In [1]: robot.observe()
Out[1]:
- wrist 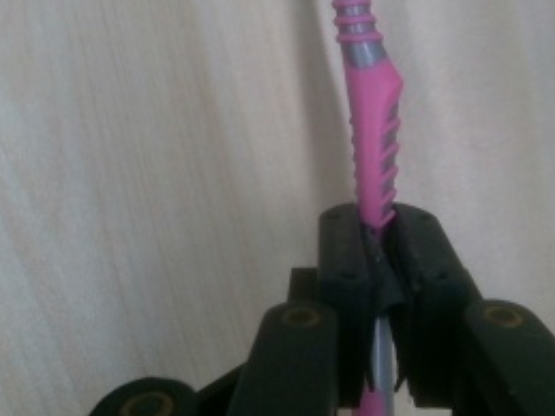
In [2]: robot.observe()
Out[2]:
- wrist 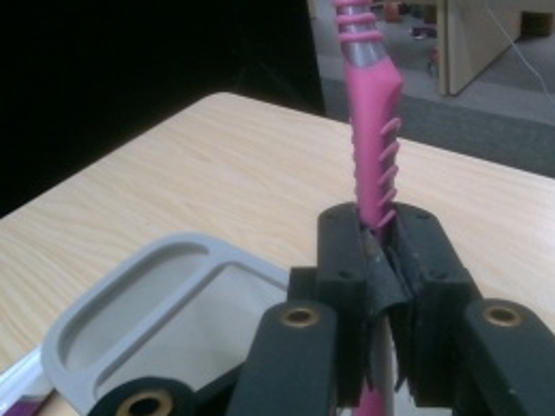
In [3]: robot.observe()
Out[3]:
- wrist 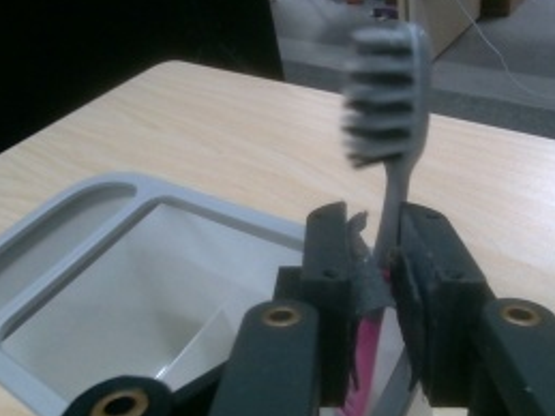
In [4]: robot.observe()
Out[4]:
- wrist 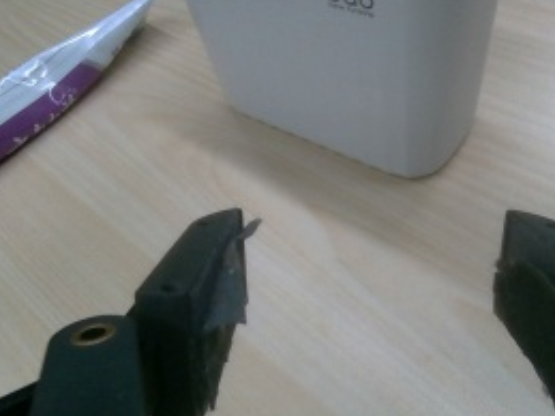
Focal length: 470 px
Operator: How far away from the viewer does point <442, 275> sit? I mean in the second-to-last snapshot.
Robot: ~0.072 meters.
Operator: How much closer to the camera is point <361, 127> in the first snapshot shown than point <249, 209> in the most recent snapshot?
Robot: 0.155 meters.
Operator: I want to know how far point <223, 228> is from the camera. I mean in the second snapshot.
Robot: ~0.388 meters.
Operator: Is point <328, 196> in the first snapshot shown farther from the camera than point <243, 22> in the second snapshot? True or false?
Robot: False.
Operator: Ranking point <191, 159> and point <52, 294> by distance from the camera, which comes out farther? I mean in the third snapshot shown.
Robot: Point <191, 159>.
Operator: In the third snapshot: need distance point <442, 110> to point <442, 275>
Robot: ~1.564 meters.
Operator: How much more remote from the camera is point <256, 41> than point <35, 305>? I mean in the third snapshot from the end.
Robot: ~0.724 meters.
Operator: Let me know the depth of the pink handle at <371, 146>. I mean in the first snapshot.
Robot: ~0.088 meters.
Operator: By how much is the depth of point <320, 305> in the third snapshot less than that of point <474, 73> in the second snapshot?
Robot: 1.627 meters.
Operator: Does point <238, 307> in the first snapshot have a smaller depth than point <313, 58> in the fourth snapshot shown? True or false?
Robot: True.
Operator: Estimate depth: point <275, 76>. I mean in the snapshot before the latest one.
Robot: ~1.313 meters.
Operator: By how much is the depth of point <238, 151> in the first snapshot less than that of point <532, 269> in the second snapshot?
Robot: 0.156 meters.
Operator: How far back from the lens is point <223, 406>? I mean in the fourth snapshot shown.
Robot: ~0.186 meters.
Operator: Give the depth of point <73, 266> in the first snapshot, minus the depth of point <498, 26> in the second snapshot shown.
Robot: -1.554 meters.
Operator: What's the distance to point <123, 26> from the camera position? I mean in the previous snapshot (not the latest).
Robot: ~0.902 meters.
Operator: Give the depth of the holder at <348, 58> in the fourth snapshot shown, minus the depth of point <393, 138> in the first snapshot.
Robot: 0.103 meters.
